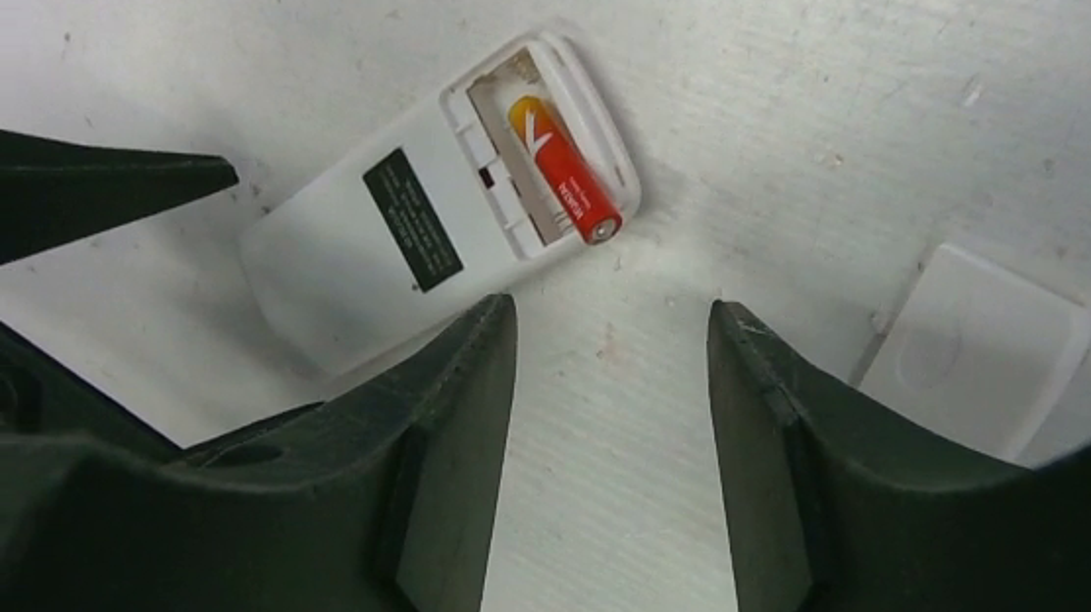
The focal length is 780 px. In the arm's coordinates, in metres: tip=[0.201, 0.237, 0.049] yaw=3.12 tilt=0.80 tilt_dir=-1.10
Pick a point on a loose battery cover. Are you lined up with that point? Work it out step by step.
Loose battery cover: at (982, 342)
Spot straight below the gripper: (697, 264)
Gap right in the picture ≈ 0.066 m
Gap up in the picture ≈ -0.010 m
Picture right, in the arm's axes = (cos(yaw), sin(yaw)) = (cos(3.12), sin(3.12)) = (-1.000, 0.022)
Picture up, in the arm's axes = (-sin(yaw), cos(yaw)) = (-0.022, -1.000)
Move = gap right * picture right + gap up * picture up = 0.066 * (-1.000, 0.022) + (-0.010) * (-0.022, -1.000) = (-0.066, 0.011) m
Goal = tip + move = (0.201, 0.237) + (-0.066, 0.011) = (0.135, 0.248) m
Distance to move = sqrt((-0.066)^2 + 0.011^2) = 0.067 m
Lined up (within 0.02 m)? 0.067 >= 0.02, so no
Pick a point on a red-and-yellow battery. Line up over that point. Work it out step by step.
Red-and-yellow battery: at (560, 167)
Spot straight below the gripper: (697, 264)
Gap right in the picture ≈ -0.028 m
Gap up in the picture ≈ 0.024 m
Picture right, in the arm's axes = (cos(yaw), sin(yaw)) = (cos(3.12), sin(3.12)) = (-1.000, 0.022)
Picture up, in the arm's axes = (-sin(yaw), cos(yaw)) = (-0.022, -1.000)
Move = gap right * picture right + gap up * picture up = -0.028 * (-1.000, 0.022) + 0.024 * (-0.022, -1.000) = (0.027, -0.025) m
Goal = tip + move = (0.201, 0.237) + (0.027, -0.025) = (0.228, 0.212) m
Distance to move = sqrt(0.027^2 + (-0.025)^2) = 0.037 m
Lined up before the move (within 0.02 m)? 0.037 >= 0.02, so no
